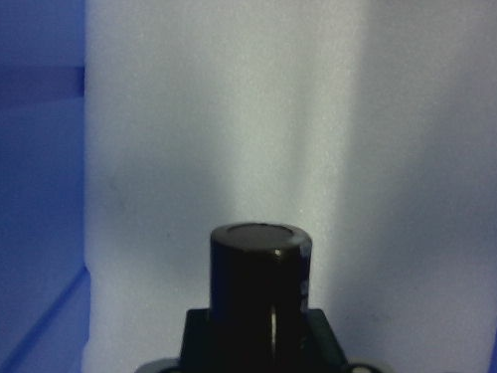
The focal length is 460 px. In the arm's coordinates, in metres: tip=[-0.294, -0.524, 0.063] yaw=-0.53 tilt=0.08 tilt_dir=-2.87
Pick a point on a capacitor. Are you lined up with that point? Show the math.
Capacitor: pixel (259, 306)
Spot straight below the gripper: (253, 275)
Offset right in the picture ≈ 0.001 m
Offset up in the picture ≈ 0.028 m (measured in the arm's xy plane; from this camera angle, the point appears below the landing spot)
Picture right, in the arm's axes = (cos(yaw), sin(yaw)) = (cos(-0.53), sin(-0.53)) = (0.863, -0.506)
Picture up, in the arm's axes = (-sin(yaw), cos(yaw)) = (0.506, 0.863)
Move = offset right × picture right + offset up × picture up = 0.001 × (0.863, -0.506) + 0.028 × (0.506, 0.863) = (0.015, 0.024) m
New position = tip + move = (-0.294, -0.524) + (0.015, 0.024) = (-0.279, -0.500) m
Length of the move = √(0.015² + 0.024²) = 0.028 m
Lined up (within 0.02 m)? 0.028 ≥ 0.02, so no
